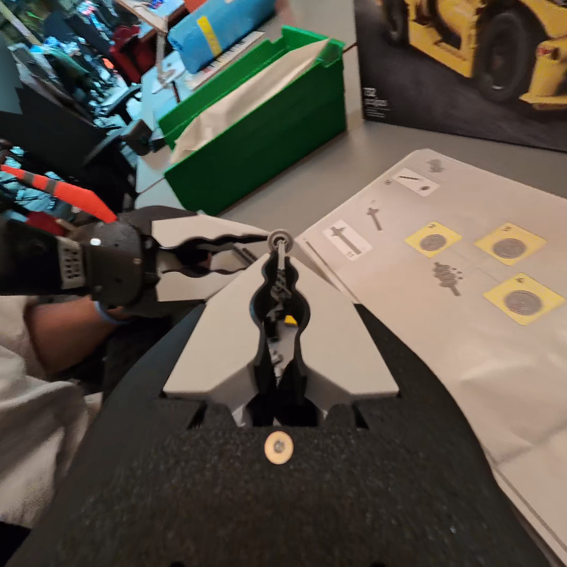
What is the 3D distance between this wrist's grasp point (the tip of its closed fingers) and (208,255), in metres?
0.134

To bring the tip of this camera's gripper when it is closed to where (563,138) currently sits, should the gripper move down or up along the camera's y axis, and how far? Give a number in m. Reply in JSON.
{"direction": "up", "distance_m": 0.117}

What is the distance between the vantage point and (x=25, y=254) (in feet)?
0.458

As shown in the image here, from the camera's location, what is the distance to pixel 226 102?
29.7cm

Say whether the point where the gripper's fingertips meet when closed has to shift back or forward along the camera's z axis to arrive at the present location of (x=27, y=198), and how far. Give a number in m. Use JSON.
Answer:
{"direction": "forward", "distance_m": 2.769}

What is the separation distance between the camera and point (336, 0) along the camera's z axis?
0.650m

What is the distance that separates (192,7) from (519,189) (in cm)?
145.0

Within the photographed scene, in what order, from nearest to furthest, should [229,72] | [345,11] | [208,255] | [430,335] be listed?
[430,335], [208,255], [229,72], [345,11]

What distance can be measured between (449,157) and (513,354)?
0.226 metres

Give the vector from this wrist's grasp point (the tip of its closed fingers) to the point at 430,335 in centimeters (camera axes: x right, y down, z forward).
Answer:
(11.6, 5.6, 3.5)

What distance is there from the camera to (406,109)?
1.005 ft

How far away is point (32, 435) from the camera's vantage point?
253 millimetres

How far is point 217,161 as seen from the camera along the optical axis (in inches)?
13.08

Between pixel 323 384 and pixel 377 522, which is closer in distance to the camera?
pixel 377 522

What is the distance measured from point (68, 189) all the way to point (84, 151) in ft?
3.962

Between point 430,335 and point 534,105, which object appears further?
point 534,105

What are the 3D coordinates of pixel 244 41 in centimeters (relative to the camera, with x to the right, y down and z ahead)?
(-13.5, -83.1, 81.6)

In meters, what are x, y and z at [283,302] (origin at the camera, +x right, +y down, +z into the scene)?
(0.000, 0.021, 0.264)

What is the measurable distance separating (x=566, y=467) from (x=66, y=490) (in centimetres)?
23.5

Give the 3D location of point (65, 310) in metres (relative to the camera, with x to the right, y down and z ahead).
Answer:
(-0.302, 0.038, 0.329)

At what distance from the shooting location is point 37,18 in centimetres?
377.1

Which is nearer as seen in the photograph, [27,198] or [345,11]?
[345,11]

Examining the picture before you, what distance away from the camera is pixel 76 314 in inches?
12.79

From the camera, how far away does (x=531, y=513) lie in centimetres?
13.5

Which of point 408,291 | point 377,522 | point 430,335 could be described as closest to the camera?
point 377,522

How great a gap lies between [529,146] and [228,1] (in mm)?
1004

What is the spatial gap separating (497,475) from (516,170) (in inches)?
10.49
